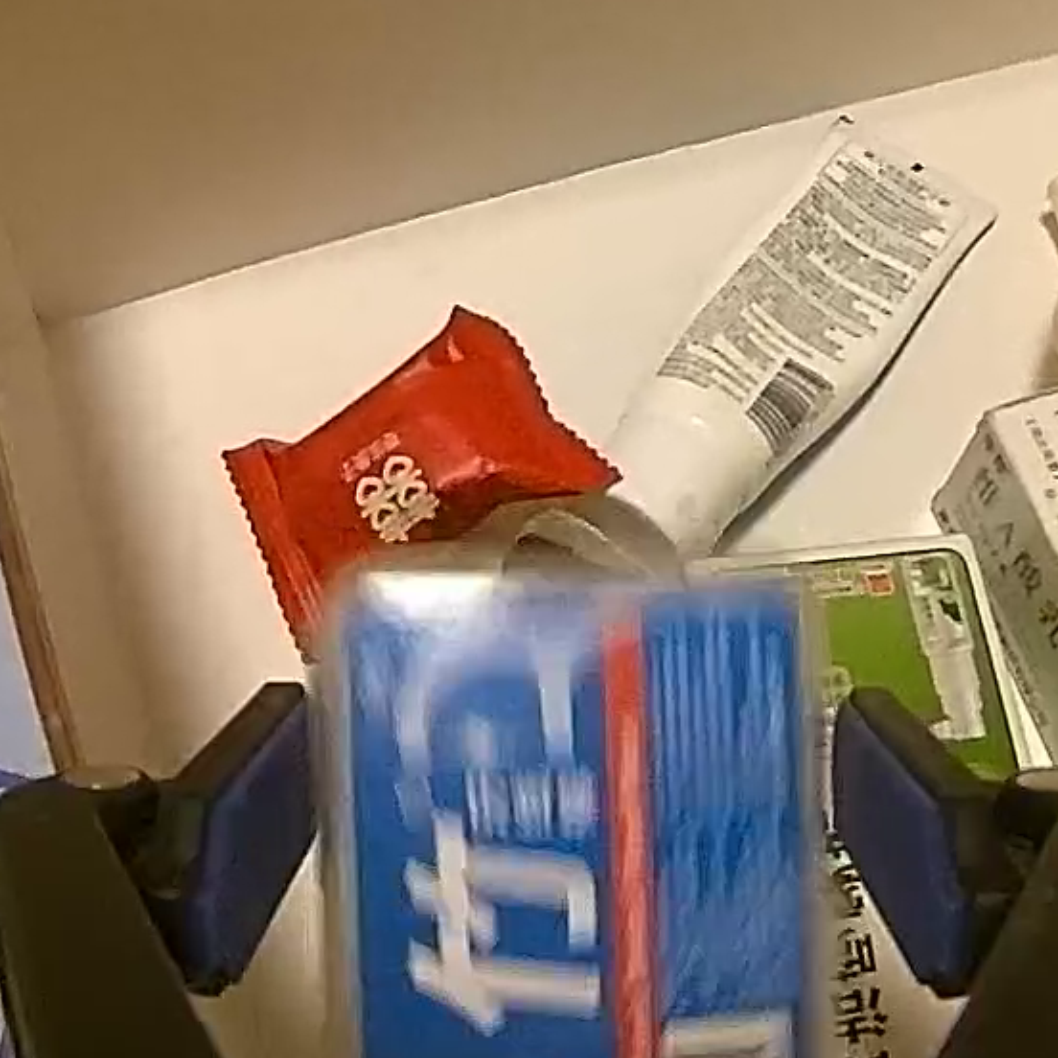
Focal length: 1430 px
If the red snack packet at (x=407, y=472) were packed so it is in the same image column as the white tube, would that mean pushing it left? -> No.
Which would survive longer if the image were gradually cropped from the right: the white tube or the red snack packet at (x=407, y=472)? -> The red snack packet.
